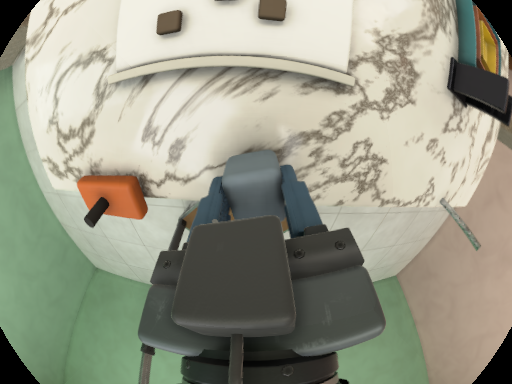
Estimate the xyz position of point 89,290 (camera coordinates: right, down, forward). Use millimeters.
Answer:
(-2964, 1753, 1707)

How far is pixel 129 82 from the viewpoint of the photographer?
0.13m

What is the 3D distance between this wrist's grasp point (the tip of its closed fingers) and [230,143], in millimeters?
55

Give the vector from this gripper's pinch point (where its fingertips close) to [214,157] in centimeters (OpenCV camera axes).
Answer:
(-4.5, -3.1, 3.1)

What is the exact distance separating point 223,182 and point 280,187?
0.05 m

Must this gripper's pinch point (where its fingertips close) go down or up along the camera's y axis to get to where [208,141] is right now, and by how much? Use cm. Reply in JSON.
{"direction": "up", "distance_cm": 4.6}

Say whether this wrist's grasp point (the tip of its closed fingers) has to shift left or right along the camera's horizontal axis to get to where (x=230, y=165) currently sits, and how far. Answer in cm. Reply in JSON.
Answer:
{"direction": "left", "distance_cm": 2.0}

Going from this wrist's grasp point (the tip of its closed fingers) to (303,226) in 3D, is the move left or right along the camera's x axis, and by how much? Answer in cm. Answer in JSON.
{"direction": "right", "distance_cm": 2.7}

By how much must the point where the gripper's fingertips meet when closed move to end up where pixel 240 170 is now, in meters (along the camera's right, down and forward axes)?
(-0.011, -0.009, -0.019)

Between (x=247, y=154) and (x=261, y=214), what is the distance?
0.189ft

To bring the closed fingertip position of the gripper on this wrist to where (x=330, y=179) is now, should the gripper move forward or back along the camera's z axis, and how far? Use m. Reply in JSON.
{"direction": "forward", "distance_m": 0.052}

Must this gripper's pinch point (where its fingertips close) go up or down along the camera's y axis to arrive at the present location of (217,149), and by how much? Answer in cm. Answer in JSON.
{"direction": "up", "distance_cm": 3.9}

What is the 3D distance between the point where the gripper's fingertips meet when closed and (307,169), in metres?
0.08

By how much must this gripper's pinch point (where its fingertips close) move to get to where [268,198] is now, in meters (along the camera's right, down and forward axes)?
(0.012, 0.013, -0.015)

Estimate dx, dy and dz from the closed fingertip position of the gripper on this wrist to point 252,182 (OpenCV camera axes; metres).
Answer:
(-0.001, 0.001, -0.024)

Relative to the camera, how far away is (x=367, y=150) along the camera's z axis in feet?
0.61

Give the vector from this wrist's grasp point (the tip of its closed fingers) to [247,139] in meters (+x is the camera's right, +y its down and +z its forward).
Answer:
(-0.007, -0.047, 0.020)

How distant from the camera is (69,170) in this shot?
181 mm

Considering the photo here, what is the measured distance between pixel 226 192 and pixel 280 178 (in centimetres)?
4.5

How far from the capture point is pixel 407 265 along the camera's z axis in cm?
225.9
